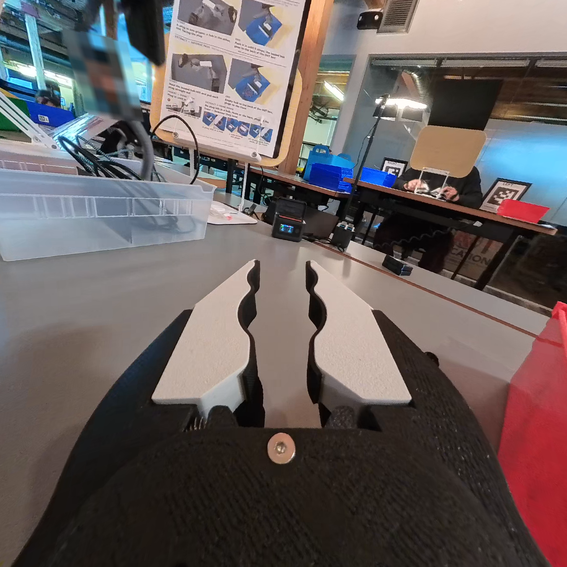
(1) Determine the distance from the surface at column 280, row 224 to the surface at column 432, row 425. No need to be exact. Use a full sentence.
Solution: Between the surface at column 280, row 224 and the surface at column 432, row 425, the distance is 54 centimetres.
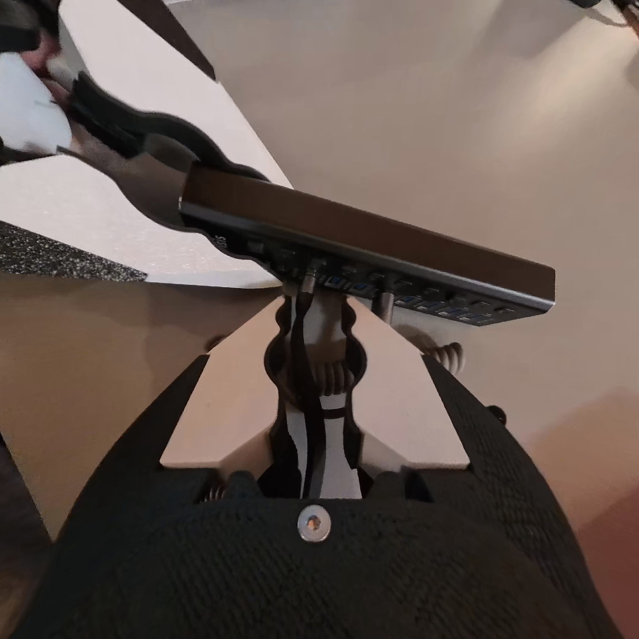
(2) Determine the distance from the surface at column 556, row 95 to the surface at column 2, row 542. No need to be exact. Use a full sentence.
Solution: Between the surface at column 556, row 95 and the surface at column 2, row 542, the distance is 52 centimetres.
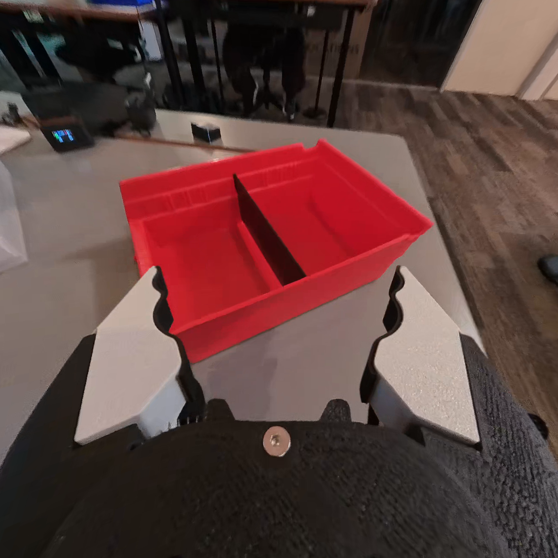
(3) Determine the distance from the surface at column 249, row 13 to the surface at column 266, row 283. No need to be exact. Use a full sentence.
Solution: Between the surface at column 249, row 13 and the surface at column 266, row 283, the distance is 166 centimetres.
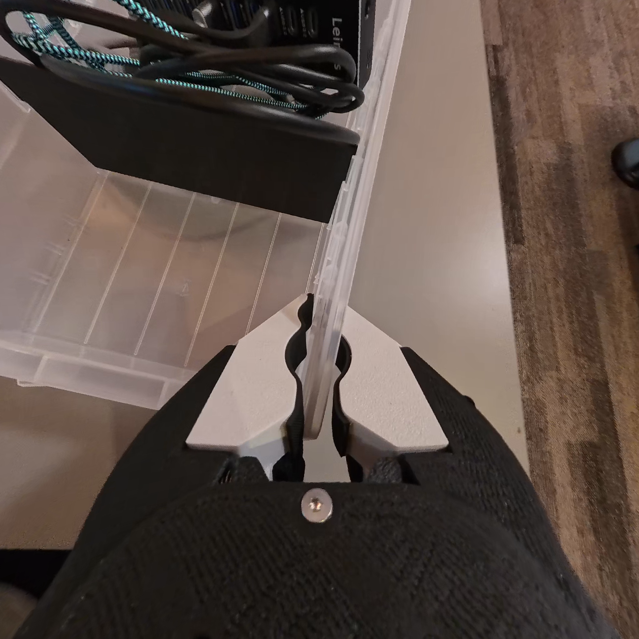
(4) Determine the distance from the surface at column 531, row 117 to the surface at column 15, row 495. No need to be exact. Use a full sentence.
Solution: Between the surface at column 531, row 117 and the surface at column 15, row 495, the distance is 180 centimetres.
